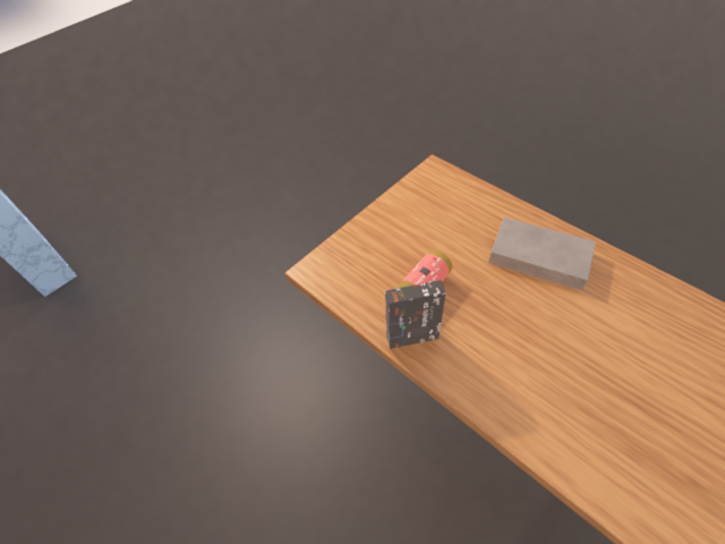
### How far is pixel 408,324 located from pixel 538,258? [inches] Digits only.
14

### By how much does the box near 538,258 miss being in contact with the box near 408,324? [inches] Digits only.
9

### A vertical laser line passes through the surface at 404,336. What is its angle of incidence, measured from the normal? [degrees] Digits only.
90

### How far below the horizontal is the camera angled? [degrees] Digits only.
53

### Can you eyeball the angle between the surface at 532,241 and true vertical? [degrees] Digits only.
90

